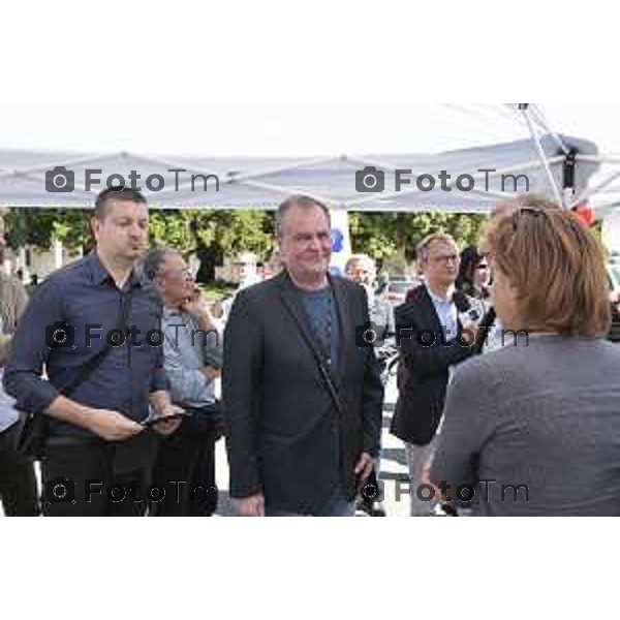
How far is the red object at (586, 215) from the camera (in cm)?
536.7
